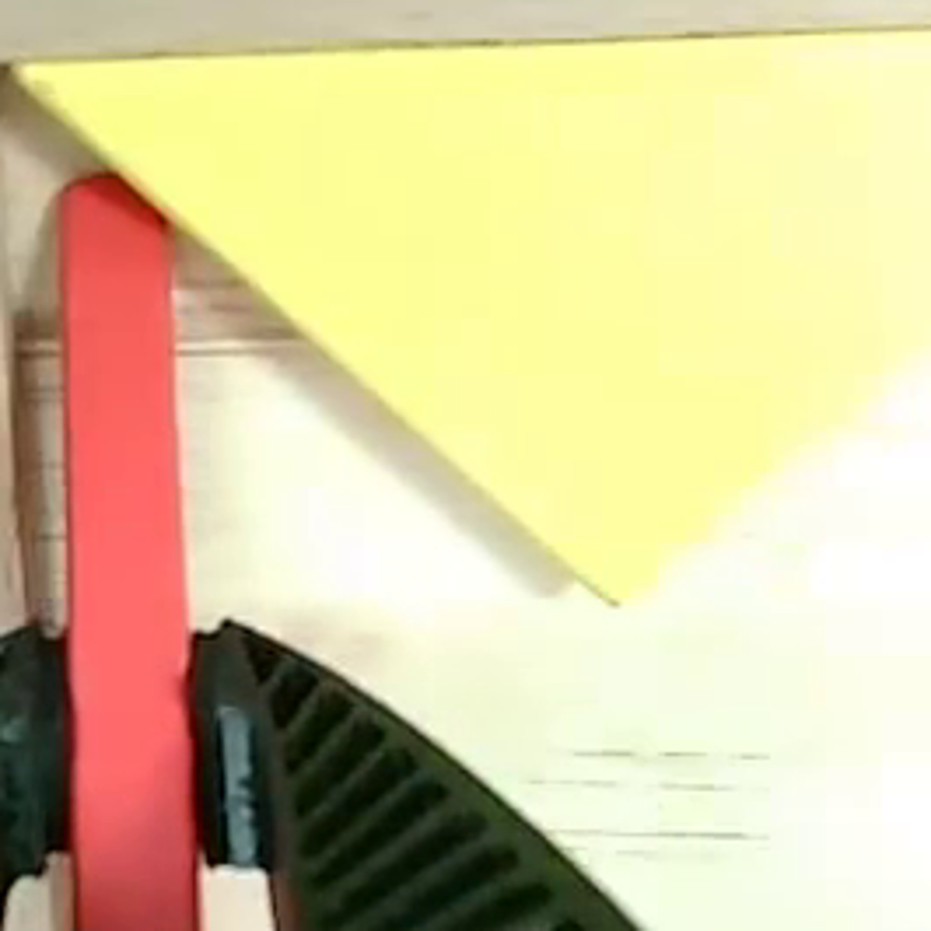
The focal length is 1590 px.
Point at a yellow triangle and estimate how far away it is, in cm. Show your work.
Position in the image: (652, 243)
Opposite edges: (666, 41), (688, 548)
Apparent span = √((688 - 666)² + (548 - 41)²) = 507 px
Actual span ≈ 4.5 cm
Depth = focal length · actual span / apparent span = 1590 · 4.5 / 507 = 14.1 cm
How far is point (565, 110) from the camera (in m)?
0.127
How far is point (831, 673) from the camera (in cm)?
15.9
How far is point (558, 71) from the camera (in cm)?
12.5
